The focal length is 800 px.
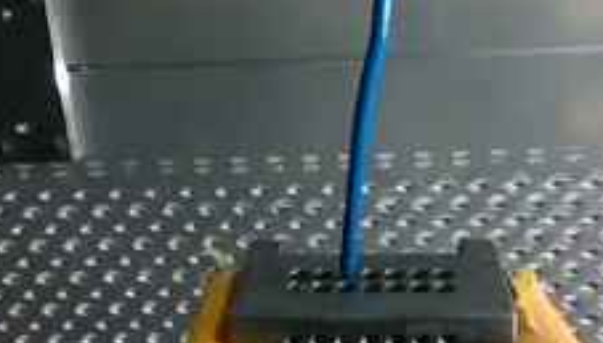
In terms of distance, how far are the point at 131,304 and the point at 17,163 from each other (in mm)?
101

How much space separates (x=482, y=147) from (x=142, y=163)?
0.185 meters

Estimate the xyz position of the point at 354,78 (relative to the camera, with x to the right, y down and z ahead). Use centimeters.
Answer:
(2.8, -4.9, 41.8)

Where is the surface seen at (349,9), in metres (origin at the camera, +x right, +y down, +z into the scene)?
(0.024, -0.082, 0.408)

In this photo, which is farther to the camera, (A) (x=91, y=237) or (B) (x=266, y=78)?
(A) (x=91, y=237)

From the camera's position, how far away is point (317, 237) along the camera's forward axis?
0.447 m

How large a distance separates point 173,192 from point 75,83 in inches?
3.05

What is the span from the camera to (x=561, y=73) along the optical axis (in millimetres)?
402

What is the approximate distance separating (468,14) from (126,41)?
178 millimetres

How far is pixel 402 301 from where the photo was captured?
126 millimetres

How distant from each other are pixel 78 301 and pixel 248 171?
131 millimetres

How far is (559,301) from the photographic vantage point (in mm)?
437

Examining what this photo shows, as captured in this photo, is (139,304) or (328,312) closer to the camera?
(328,312)

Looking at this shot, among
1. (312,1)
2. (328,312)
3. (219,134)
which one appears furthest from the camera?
(219,134)

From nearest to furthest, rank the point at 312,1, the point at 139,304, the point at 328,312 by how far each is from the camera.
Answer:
the point at 328,312 → the point at 312,1 → the point at 139,304

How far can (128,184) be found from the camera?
1.481ft

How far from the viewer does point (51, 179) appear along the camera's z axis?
0.457m

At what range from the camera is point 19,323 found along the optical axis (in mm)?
486

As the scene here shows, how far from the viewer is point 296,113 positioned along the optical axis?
1.402 feet

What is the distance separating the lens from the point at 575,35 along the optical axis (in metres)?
0.396

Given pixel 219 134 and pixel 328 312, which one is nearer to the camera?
pixel 328 312

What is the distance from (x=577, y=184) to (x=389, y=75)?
0.382 feet

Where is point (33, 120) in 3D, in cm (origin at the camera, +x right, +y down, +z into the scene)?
(-14.4, -2.7, 44.4)
